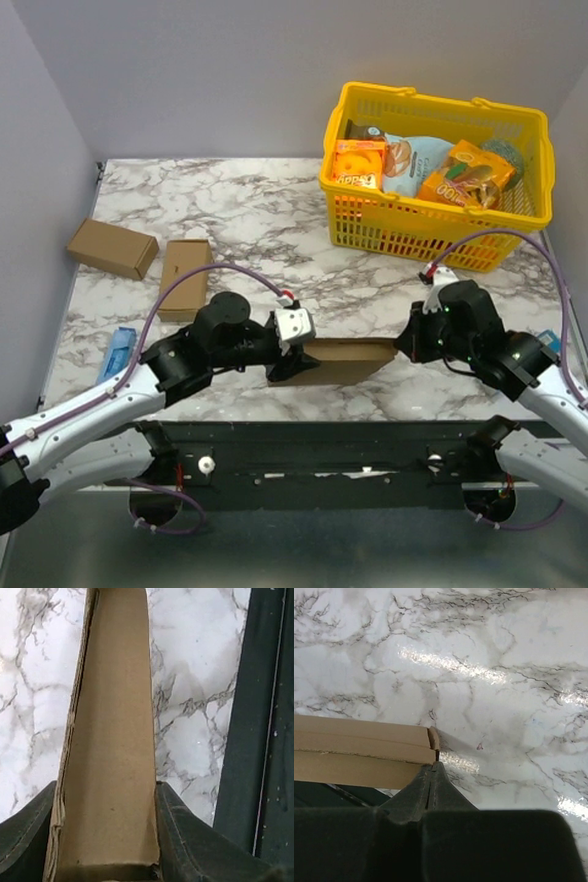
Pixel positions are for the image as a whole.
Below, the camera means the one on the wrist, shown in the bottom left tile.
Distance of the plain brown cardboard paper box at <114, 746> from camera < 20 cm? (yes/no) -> yes
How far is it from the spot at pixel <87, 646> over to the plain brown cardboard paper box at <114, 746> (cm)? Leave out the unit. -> 6.8
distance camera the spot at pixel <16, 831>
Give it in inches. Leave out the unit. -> 3.7
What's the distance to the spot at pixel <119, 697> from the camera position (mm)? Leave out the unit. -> 167
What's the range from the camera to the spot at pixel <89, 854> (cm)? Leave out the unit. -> 11.2
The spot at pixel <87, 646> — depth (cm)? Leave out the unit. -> 19.1
